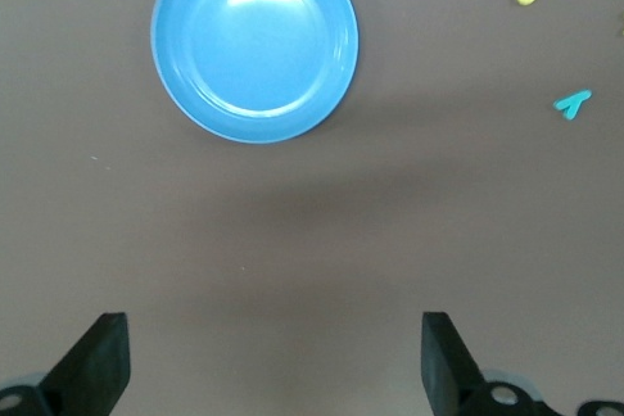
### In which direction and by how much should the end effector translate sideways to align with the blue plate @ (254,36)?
4.3 cm to the left

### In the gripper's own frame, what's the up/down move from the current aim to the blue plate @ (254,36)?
13.0 cm up

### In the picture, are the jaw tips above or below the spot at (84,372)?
above

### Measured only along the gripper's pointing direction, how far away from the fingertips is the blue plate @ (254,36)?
33.8 cm

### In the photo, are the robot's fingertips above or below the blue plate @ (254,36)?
below

